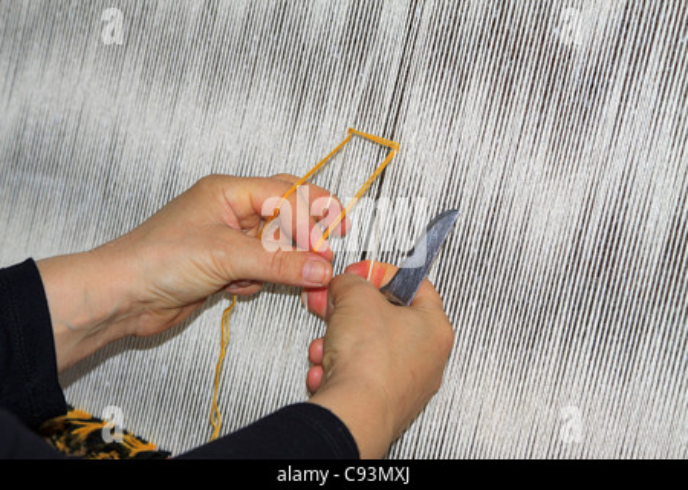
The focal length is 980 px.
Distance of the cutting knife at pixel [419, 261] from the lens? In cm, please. 57.4 cm.
